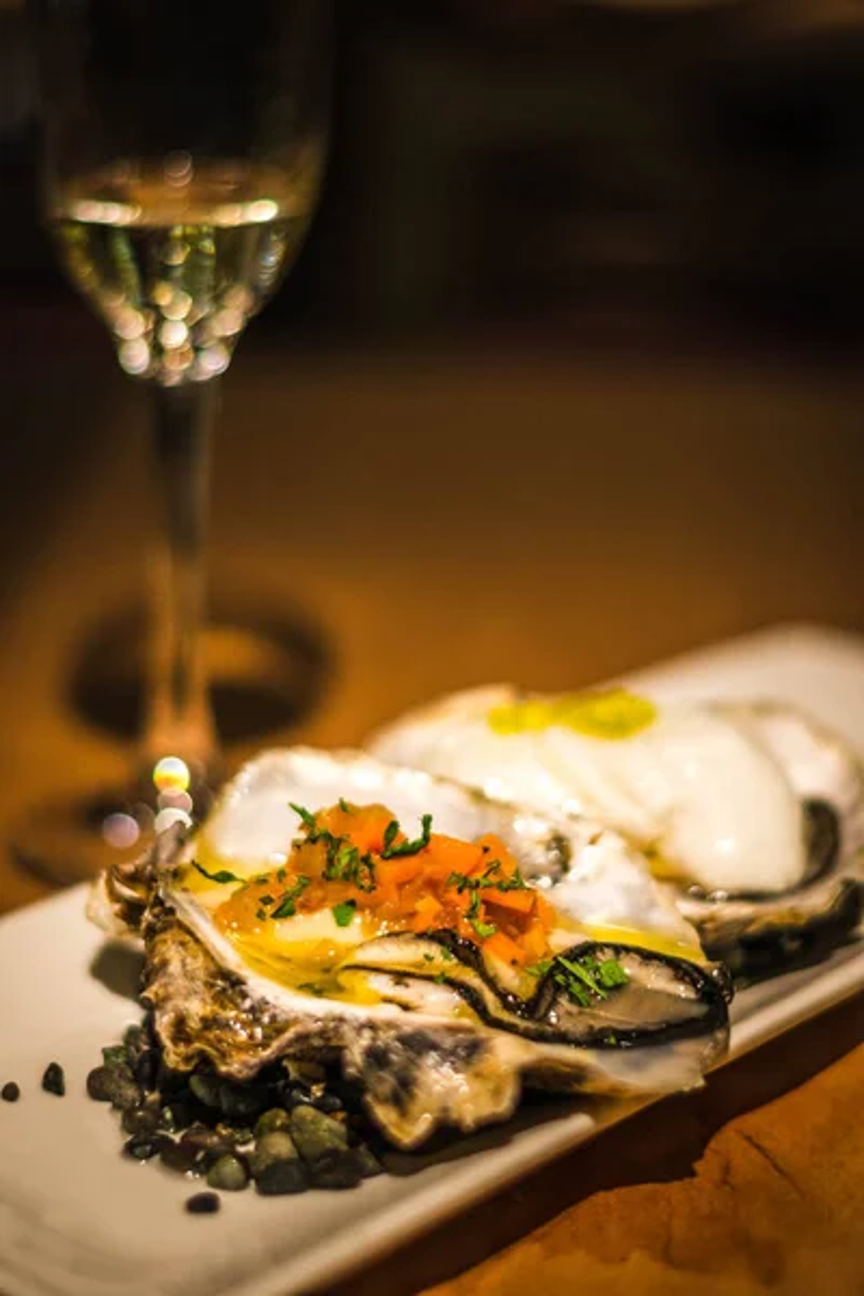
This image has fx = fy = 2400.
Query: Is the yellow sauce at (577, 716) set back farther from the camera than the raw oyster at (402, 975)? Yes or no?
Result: Yes
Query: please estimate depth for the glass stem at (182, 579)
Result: Close to 51 cm.
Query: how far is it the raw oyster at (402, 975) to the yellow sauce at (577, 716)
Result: It comes to 9 cm.
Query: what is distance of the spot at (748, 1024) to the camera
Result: Roughly 39 cm from the viewpoint.
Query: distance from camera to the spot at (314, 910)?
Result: 39 cm.
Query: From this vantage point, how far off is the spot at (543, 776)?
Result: 45 cm, roughly.
